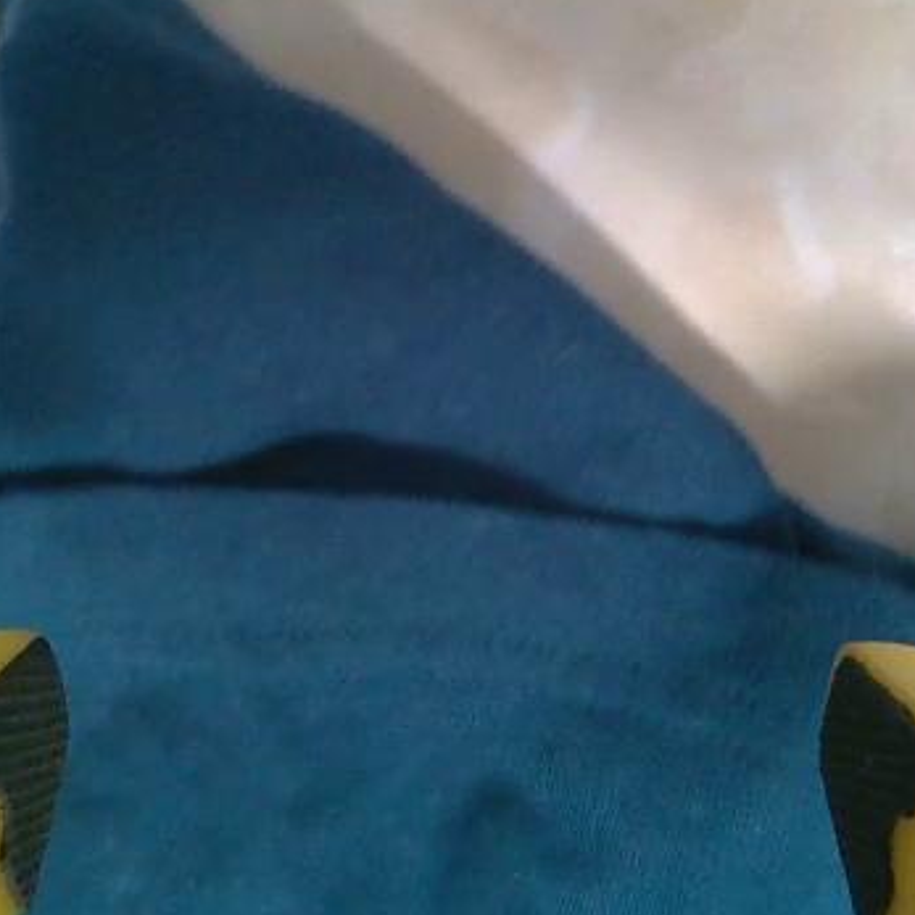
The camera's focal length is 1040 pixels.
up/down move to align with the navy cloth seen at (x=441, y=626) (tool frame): 0.021 m down.
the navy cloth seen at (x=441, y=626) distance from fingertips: 0.038 m.
